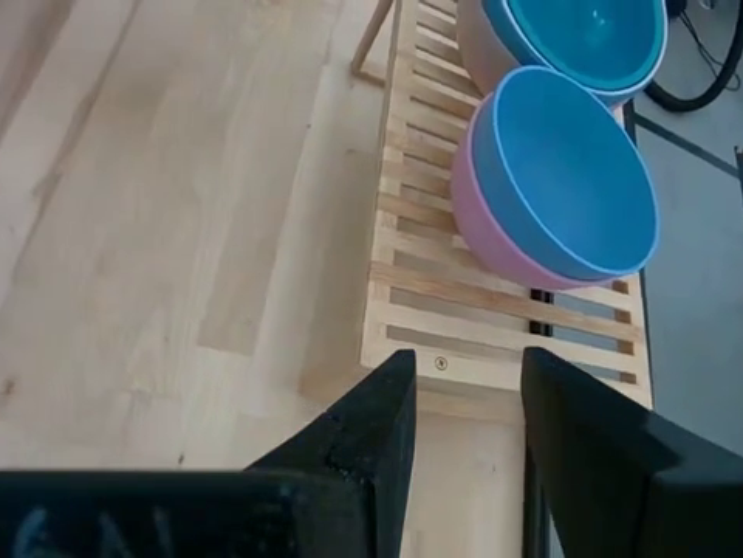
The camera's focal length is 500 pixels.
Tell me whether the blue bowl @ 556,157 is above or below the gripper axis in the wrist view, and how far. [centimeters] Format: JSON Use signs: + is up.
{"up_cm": 1.3}
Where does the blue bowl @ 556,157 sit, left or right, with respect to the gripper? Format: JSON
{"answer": "right"}
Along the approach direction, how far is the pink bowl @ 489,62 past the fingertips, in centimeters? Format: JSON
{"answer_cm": 31.5}
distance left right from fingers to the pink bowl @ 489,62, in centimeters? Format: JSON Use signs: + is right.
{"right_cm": 4.2}
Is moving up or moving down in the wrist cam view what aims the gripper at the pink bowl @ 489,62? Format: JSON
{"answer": "up"}
